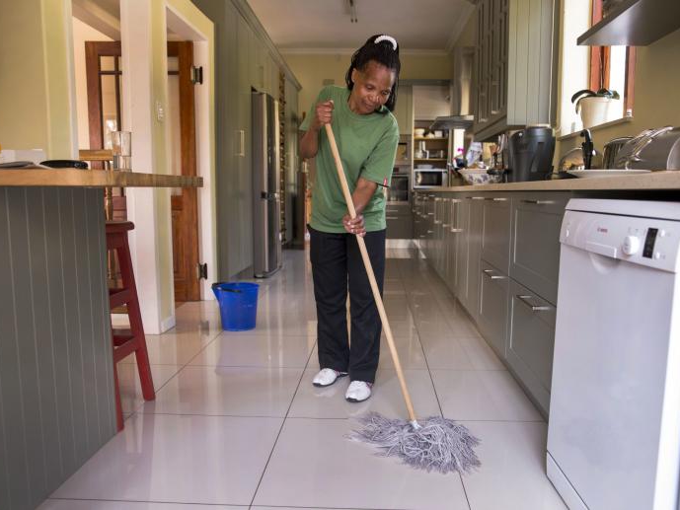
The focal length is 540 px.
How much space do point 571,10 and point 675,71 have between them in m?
1.47

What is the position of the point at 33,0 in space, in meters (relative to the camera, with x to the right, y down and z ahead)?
(-1.16, -0.96, 2.08)

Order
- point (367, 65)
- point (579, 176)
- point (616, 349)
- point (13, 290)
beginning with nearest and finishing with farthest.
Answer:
point (616, 349) → point (13, 290) → point (579, 176) → point (367, 65)

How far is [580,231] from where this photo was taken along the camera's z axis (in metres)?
1.27

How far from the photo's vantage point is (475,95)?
4914mm

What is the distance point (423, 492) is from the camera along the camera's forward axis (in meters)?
1.49

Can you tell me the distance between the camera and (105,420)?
1779 mm

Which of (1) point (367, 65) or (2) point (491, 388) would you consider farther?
(2) point (491, 388)

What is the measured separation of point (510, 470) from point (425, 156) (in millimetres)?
6785

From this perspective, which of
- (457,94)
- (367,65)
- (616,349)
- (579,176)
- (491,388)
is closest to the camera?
(616,349)

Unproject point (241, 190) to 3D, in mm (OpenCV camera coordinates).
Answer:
(-827, -539, 4578)

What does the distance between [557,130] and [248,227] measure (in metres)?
2.66

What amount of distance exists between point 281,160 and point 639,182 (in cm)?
536

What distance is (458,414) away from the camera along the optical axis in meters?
2.00

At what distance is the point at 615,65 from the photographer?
117 inches

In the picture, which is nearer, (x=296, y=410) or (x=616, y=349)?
(x=616, y=349)

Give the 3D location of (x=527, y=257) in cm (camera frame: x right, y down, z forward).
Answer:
(70, 1, 201)

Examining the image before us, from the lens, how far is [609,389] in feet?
3.68

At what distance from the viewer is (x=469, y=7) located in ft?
20.5

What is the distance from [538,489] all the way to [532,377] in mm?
505

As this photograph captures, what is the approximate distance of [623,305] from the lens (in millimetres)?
1076

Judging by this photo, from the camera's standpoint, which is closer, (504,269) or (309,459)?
(309,459)

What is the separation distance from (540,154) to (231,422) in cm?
204
